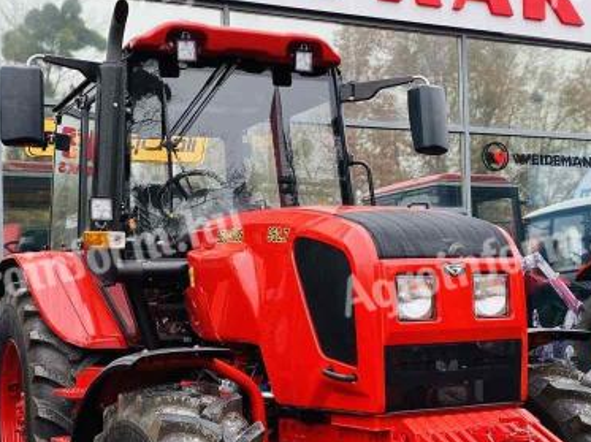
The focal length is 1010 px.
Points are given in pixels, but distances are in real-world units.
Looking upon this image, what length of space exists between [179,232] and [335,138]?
90cm

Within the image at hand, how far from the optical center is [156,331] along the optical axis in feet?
15.1

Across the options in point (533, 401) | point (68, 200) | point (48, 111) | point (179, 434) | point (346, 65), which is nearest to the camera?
point (179, 434)

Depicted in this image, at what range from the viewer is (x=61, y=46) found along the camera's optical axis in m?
7.58

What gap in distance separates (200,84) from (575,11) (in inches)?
252

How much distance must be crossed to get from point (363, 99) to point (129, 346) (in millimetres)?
1635

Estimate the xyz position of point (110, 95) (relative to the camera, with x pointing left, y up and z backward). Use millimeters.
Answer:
(785, 528, -4286)

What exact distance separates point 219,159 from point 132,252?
57cm

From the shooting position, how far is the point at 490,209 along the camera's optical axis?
9572 mm

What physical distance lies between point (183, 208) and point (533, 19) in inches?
242

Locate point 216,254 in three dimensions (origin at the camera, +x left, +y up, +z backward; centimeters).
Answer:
(33, -14, -414)

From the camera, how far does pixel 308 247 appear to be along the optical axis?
368 cm

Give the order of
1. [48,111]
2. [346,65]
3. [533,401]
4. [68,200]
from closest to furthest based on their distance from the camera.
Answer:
[533,401]
[68,200]
[48,111]
[346,65]

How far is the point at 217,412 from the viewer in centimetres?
335

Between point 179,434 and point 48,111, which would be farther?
point 48,111

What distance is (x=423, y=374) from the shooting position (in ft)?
11.6

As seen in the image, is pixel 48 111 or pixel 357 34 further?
pixel 357 34

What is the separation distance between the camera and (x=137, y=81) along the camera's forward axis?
4.49 meters

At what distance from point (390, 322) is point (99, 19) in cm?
509

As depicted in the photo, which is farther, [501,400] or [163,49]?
[163,49]

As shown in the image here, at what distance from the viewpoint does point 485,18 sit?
940 centimetres

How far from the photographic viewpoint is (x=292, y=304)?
12.1 feet

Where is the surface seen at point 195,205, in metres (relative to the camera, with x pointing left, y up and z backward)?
(0.44, 0.07, -4.47)
